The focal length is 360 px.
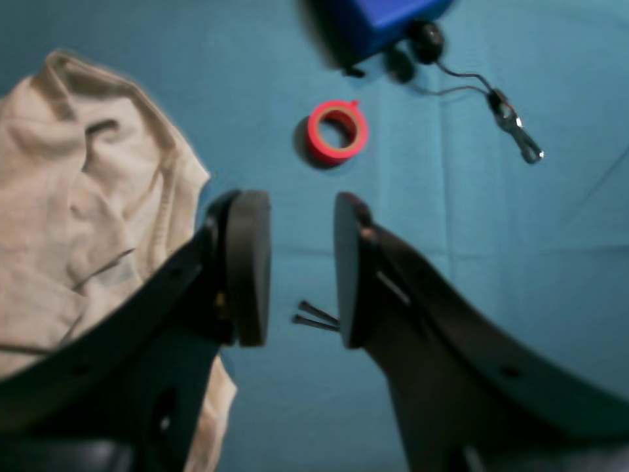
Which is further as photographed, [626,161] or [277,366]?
[626,161]

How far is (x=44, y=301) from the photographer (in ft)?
0.618

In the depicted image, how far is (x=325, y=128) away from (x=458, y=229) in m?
0.132

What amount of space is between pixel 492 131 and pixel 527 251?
106 millimetres

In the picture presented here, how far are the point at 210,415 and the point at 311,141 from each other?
18.5 cm

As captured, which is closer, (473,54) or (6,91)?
(6,91)

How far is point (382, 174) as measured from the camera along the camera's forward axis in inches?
11.05

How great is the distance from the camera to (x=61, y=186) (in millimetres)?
198

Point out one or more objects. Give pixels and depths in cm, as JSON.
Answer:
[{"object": "T-shirt", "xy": [10, 217], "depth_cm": 19.2}, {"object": "red tape roll", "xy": [337, 130], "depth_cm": 26.8}, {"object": "metal clip", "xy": [508, 122], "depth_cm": 32.2}]

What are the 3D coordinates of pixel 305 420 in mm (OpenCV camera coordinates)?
(-6, 124, 240)

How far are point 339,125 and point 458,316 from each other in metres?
0.224

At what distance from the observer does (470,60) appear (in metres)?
0.322

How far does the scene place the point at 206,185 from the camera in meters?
0.235

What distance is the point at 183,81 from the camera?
0.246m

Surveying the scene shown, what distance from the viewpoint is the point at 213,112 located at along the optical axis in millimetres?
248

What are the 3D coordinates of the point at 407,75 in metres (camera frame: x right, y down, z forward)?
(0.077, -0.133, 0.300)

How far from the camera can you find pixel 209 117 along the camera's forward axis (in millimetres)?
246

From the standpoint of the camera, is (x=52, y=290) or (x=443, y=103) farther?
(x=443, y=103)
